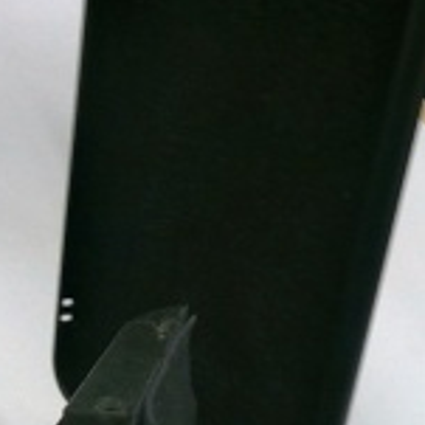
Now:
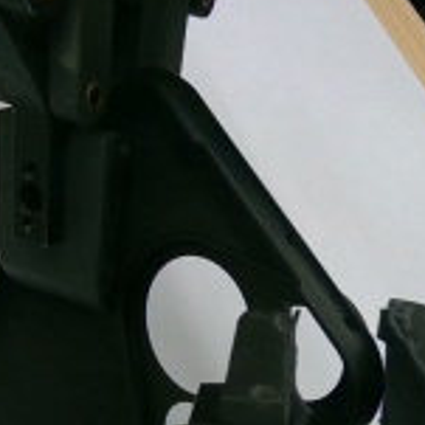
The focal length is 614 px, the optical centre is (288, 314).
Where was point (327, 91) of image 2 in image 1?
hidden
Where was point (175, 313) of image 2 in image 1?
hidden
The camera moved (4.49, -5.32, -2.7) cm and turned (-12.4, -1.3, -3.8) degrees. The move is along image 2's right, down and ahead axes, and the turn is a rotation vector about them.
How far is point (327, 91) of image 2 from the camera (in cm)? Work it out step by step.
In image 1: hidden, so can't triangulate
Estimated depth ≈ 41.9 cm
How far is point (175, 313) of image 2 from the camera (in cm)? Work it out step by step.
In image 1: hidden, so can't triangulate
Estimated depth ≈ 27.7 cm
